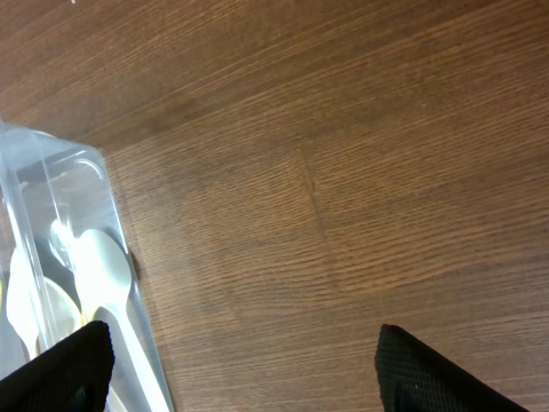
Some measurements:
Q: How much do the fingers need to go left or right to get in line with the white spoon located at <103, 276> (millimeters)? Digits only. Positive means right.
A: -106
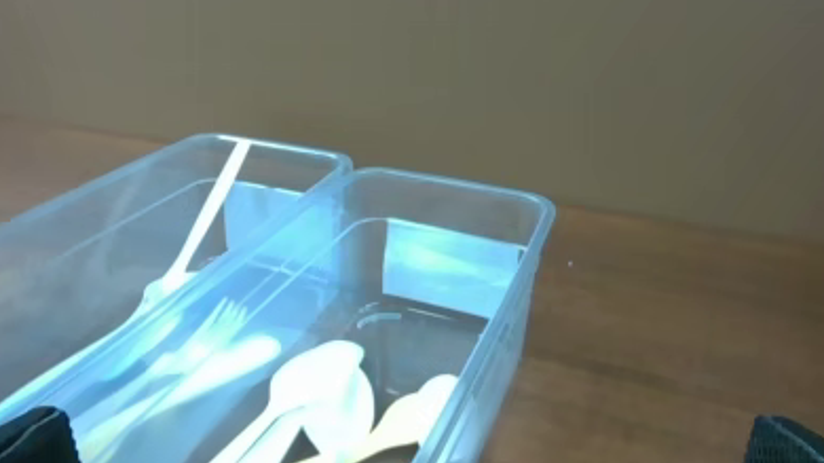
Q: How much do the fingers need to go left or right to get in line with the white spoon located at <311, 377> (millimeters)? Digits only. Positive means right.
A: -55
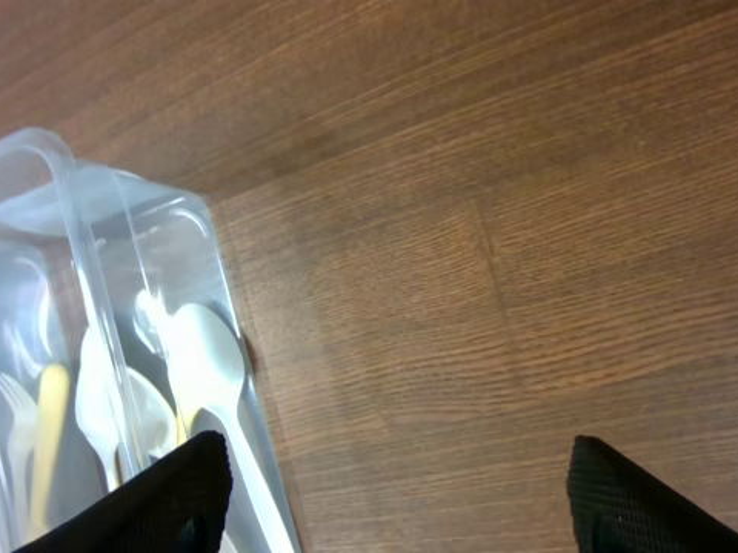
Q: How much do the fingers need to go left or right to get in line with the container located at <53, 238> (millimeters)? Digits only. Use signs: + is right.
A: -225
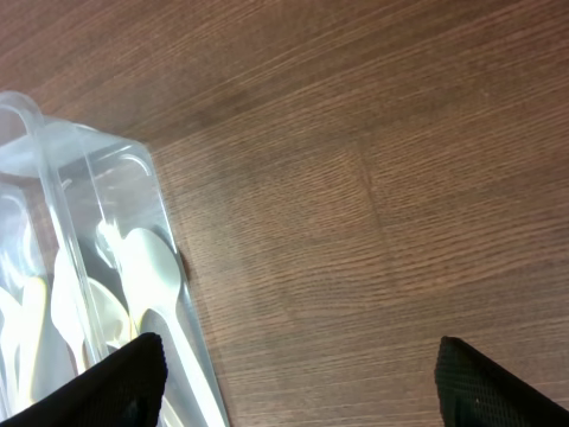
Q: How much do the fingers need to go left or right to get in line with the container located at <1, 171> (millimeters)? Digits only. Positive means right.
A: -217
